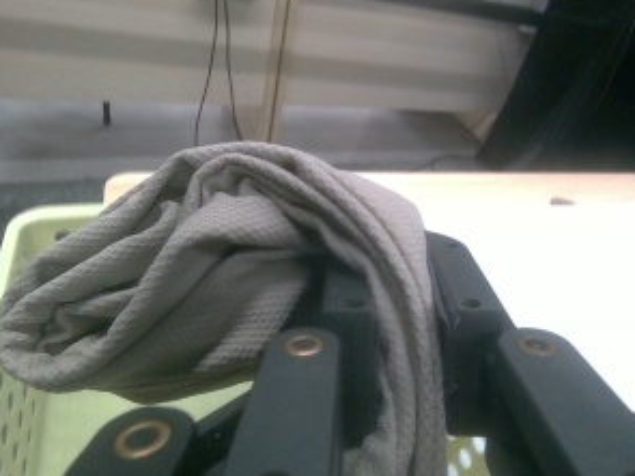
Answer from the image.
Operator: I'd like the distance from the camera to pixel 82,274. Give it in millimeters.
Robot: Approx. 97 millimeters.
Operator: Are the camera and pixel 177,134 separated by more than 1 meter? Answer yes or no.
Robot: Yes.
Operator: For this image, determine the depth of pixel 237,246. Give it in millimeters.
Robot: Approx. 92 millimeters.
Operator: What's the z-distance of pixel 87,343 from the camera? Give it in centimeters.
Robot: Approx. 9.5 centimeters.
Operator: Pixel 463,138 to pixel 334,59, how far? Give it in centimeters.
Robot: Approx. 91.2 centimeters.
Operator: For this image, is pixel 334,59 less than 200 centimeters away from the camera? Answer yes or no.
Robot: Yes.
